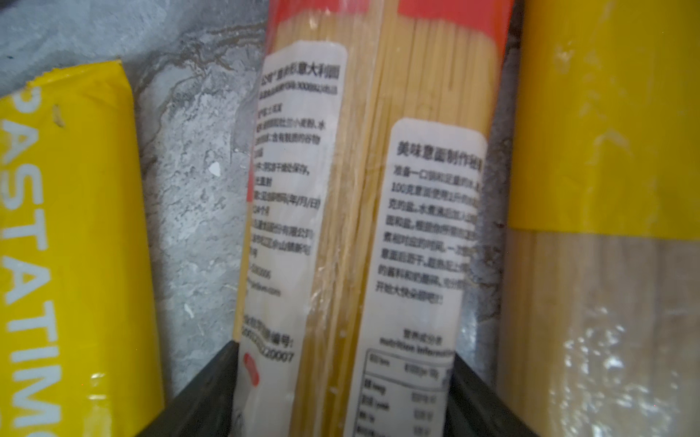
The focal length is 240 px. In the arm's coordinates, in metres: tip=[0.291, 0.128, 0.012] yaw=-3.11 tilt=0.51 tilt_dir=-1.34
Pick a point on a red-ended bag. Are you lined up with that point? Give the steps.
Red-ended bag: at (352, 197)
Going straight down, the gripper lands at: (339, 346)
Error right in the picture ≈ 0.006 m
Error up in the picture ≈ 0.054 m
Picture right, in the arm's axes = (cos(yaw), sin(yaw)) = (cos(-3.11), sin(-3.11)) = (-1.000, -0.032)
Picture up, in the arm's axes = (-sin(yaw), cos(yaw)) = (0.032, -1.000)
Move = error right · picture right + error up · picture up = 0.006 · (-1.000, -0.032) + 0.054 · (0.032, -1.000) = (-0.004, -0.054) m
New position = tip + move = (0.291, 0.128) + (-0.004, -0.054) = (0.287, 0.074) m
Length of the move = √((-0.004)² + (-0.054)²) = 0.054 m
Lined up (within 0.02 m)? 0.054 ≥ 0.02, so no
